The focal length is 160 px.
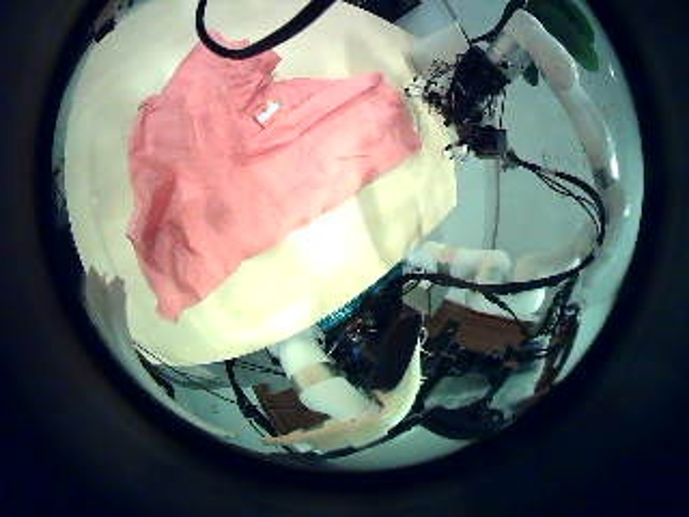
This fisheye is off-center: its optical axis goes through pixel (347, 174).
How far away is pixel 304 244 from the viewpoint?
261 mm

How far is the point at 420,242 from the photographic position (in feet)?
1.54

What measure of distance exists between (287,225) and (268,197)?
44 mm

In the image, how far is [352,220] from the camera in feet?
1.05

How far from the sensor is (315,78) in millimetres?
272

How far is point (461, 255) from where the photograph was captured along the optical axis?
1.171 ft

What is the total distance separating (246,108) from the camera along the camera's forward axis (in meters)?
0.19

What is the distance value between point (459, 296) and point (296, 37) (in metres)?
2.03

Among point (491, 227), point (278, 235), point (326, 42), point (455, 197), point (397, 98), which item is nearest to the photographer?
point (278, 235)

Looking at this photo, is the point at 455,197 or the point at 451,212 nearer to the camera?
the point at 455,197

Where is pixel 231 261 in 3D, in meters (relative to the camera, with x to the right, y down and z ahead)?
(-0.142, 0.107, 0.158)

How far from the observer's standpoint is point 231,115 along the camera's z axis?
0.573ft

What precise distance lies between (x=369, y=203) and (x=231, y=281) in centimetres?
29.4

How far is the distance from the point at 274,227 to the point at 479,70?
0.39m

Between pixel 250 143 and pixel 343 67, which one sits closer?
pixel 250 143

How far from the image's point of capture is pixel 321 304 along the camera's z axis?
27.1 cm

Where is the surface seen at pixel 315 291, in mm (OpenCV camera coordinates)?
(-60, 224, 265)

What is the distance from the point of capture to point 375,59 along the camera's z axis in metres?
0.38

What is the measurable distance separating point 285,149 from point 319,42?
0.25m

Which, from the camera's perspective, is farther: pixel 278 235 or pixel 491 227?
pixel 491 227

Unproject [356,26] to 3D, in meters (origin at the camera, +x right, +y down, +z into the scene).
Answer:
(0.025, -0.402, 0.344)

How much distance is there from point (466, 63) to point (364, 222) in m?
0.36

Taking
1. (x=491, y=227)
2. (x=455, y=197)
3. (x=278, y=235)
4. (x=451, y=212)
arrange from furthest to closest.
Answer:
(x=451, y=212) > (x=491, y=227) > (x=455, y=197) > (x=278, y=235)
